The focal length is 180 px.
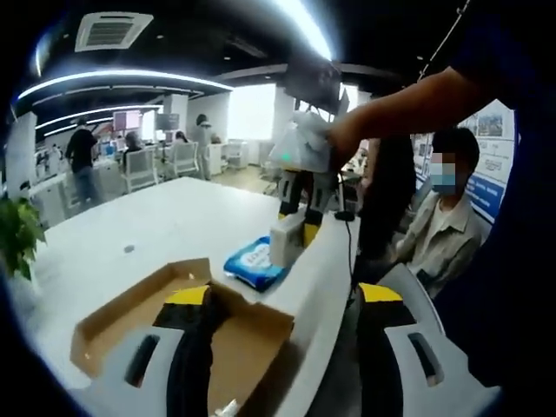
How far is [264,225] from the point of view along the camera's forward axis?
26.01 inches

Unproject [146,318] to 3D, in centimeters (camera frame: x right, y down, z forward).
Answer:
(-26.0, 20.9, 22.1)

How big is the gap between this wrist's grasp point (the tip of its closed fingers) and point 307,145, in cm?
14.7

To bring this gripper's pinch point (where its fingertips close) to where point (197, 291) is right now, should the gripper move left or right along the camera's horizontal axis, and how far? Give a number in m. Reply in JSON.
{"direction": "left", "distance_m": 0.049}

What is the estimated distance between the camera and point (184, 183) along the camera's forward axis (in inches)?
41.21

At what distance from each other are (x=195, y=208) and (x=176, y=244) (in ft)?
0.893

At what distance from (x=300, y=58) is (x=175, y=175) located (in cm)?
284.5

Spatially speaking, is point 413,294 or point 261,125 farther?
point 261,125

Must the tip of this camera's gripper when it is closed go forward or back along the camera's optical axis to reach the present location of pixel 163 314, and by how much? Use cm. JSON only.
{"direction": "back", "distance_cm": 6.0}

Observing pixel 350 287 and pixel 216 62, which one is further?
pixel 216 62

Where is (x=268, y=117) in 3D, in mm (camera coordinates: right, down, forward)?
(-480, -2551, 4799)

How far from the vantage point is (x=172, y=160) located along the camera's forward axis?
266.9cm

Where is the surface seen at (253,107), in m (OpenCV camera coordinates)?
(-0.929, -2.934, 4.785)

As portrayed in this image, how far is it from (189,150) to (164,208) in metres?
2.599

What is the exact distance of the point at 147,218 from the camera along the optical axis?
593mm

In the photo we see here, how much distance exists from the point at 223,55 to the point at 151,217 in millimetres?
4387

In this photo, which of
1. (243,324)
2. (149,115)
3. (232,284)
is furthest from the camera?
(149,115)

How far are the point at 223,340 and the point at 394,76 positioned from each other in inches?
169.08

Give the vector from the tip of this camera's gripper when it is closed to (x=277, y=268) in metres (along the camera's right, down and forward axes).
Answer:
(-0.014, 0.094, 0.286)

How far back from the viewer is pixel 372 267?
824 mm

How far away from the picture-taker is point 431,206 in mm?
609

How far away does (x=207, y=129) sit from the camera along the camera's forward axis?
3.142 metres

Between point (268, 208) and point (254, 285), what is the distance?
1.570 ft

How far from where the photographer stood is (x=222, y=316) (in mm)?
290

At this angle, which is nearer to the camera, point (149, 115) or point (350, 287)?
point (350, 287)

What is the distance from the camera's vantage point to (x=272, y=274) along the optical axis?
0.390m

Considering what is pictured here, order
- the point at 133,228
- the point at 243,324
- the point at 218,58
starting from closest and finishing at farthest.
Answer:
1. the point at 243,324
2. the point at 133,228
3. the point at 218,58
